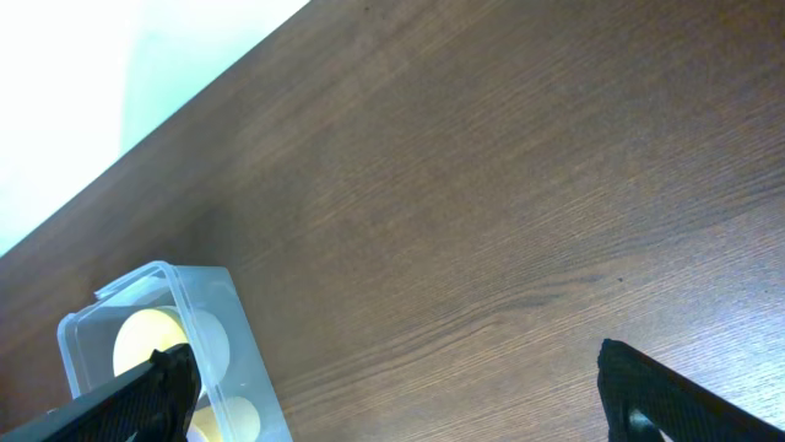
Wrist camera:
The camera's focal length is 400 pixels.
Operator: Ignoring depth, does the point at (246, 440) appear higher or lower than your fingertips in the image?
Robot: The point at (246, 440) is lower in the image.
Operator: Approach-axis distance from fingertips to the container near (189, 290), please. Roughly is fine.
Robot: 27cm more.
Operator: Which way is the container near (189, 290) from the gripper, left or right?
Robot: Left for the container near (189, 290).
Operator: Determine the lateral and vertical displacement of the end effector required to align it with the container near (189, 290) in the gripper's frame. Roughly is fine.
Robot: Shift 21cm left and 17cm down.
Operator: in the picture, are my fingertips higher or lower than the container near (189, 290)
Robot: In the picture, the fingertips appear lower than the container near (189, 290).
